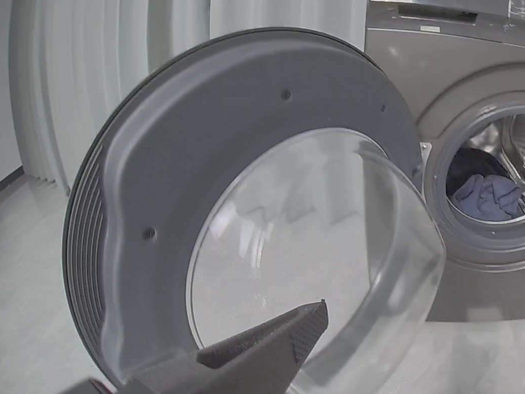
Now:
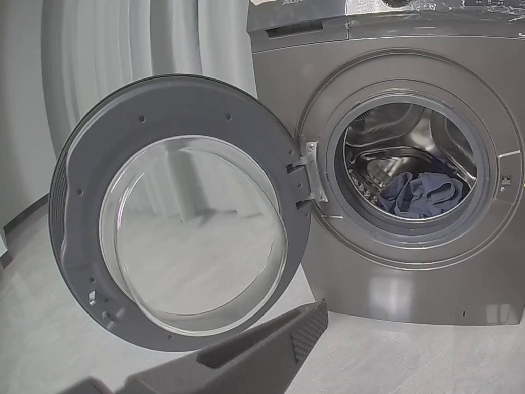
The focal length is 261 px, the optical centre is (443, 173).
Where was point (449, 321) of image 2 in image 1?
[508, 316]
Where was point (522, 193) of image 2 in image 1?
out of view
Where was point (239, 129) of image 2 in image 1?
[388, 125]
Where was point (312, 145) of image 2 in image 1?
[425, 146]
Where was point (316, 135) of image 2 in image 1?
[432, 135]
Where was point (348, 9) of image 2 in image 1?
[510, 12]
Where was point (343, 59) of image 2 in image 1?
[491, 60]
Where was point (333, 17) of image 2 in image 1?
[492, 14]
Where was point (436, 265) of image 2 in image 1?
[518, 266]
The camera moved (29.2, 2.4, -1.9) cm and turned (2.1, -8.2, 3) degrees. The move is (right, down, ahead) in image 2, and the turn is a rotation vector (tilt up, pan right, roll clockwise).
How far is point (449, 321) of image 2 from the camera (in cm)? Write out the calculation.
In image 1: (508, 316)
Lens distortion: too large to triangulate
Estimated depth ~ 65.7 cm
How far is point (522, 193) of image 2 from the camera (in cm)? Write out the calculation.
In image 1: out of view, so can't triangulate
Estimated depth ~ 48.9 cm
